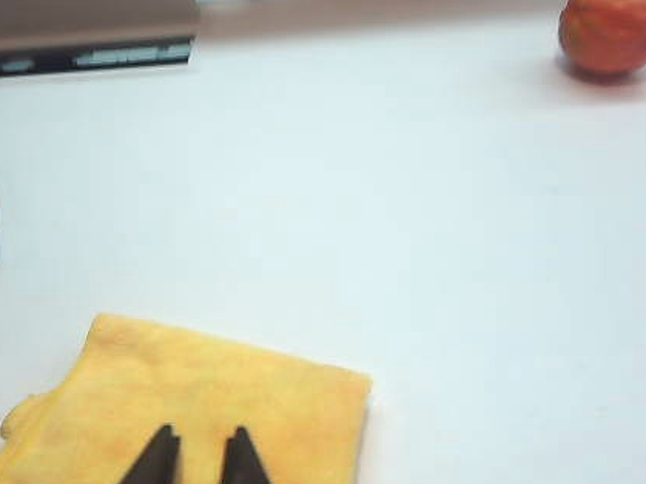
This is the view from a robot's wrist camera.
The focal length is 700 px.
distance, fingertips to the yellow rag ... 26.7 cm.
